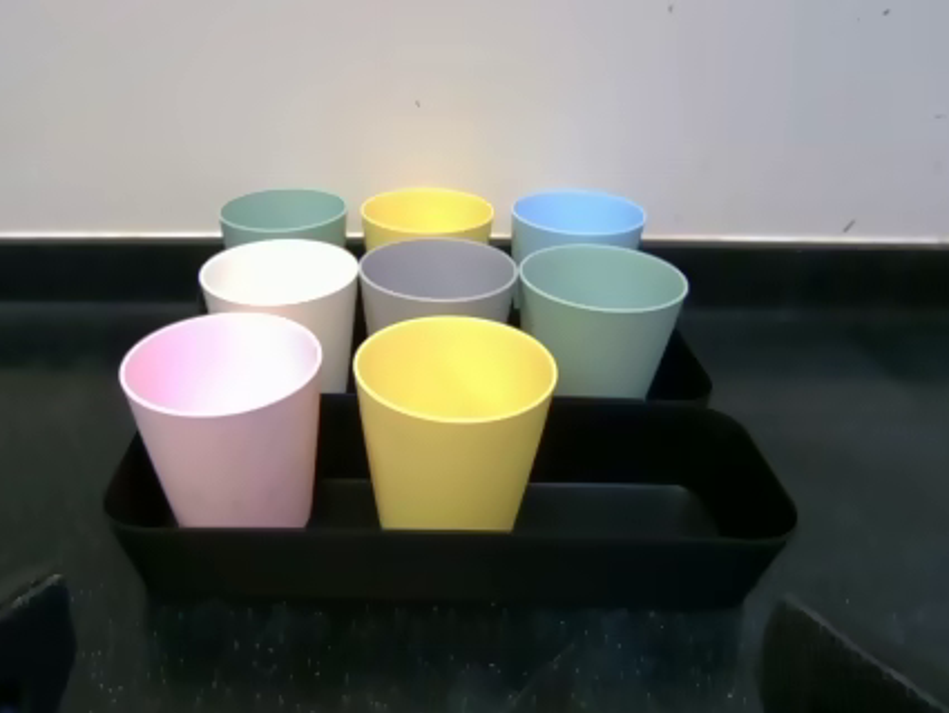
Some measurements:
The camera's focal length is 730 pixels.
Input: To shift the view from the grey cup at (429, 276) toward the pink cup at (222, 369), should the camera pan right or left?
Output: Left
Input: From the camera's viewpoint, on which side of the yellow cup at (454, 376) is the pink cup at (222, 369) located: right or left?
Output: Left
